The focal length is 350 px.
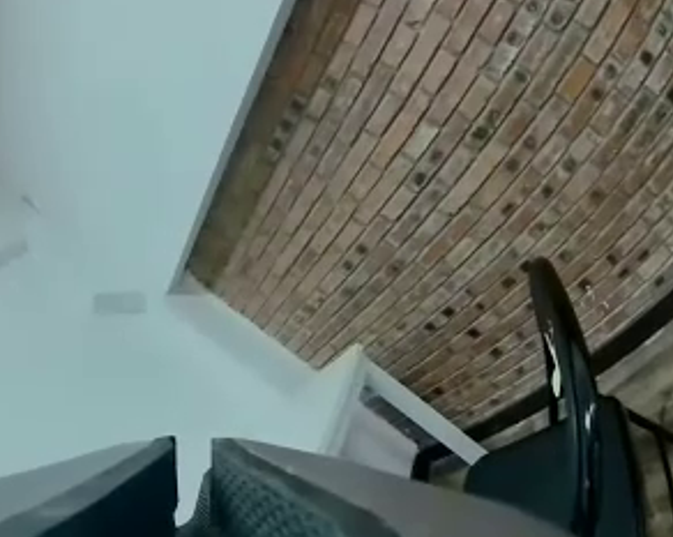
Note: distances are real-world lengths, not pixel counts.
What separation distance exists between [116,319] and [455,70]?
1401mm

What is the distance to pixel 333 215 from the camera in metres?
1.12

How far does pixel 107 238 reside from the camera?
122.1 cm

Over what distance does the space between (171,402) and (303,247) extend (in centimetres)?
73.0

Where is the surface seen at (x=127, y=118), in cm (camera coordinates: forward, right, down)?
(92.8, -63.7, -50.6)

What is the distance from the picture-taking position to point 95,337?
1.08m

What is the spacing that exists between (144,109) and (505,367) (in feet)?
4.80

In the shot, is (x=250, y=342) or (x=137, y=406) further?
(x=250, y=342)

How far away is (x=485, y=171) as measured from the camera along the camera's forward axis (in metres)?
0.95

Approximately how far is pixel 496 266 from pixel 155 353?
47.14 inches

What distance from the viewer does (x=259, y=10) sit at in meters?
0.73

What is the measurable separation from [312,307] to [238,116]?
73.1cm

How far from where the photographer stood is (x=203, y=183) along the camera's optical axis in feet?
3.28

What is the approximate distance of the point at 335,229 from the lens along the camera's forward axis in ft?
3.74

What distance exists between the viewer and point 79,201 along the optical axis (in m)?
1.16

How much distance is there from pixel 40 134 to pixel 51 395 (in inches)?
42.99

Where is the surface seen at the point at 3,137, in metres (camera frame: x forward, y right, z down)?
(1.073, -1.515, -0.675)

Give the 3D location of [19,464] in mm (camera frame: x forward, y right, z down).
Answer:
(661, -892, 629)

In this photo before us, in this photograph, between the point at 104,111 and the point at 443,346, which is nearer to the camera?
the point at 104,111

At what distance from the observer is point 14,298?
0.96 m

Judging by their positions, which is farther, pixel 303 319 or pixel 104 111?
pixel 303 319
